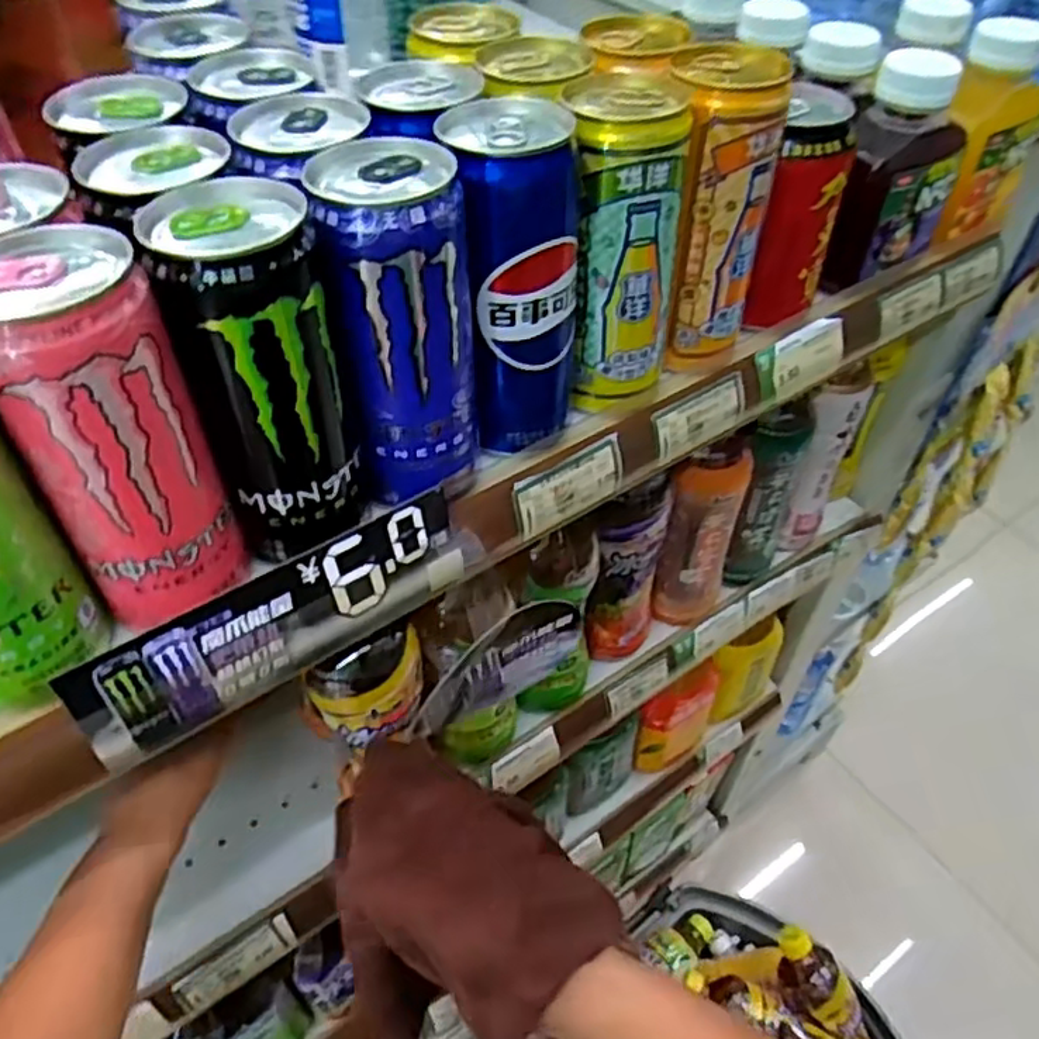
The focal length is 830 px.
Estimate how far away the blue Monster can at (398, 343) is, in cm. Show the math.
Opposite edges: (368, 137), (445, 487)
Actual size ≈ 14.3 cm
Size in pixels = √((445 − 368)² + (487 − 137)²) = 358 px
Distance = focal length × actual size / size in pixels = 830 × 14.3 / 358 = 33.2 cm
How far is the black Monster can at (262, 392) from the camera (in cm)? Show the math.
Opposite edges: (207, 179), (337, 534)
Actual size ≈ 14.0 cm
Size in pixels = √((337 − 207)² + (534 − 179)²) = 378 px
Distance = focal length × actual size / size in pixels = 830 × 14.0 / 378 = 30.7 cm
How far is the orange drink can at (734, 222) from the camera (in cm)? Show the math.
Opposite edges: (729, 42), (725, 351)
Actual size ≈ 15.0 cm
Size in pixels = √((729 − 725)² + (351 − 42)²) = 309 px
Distance = focal length × actual size / size in pixels = 830 × 15.0 / 309 = 40.3 cm
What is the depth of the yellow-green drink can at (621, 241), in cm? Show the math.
Opposite edges: (627, 72), (635, 396)
Actual size ≈ 15.0 cm
Size in pixels = √((635 − 627)² + (396 − 72)²) = 324 px
Distance = focal length × actual size / size in pixels = 830 × 15.0 / 324 = 38.4 cm
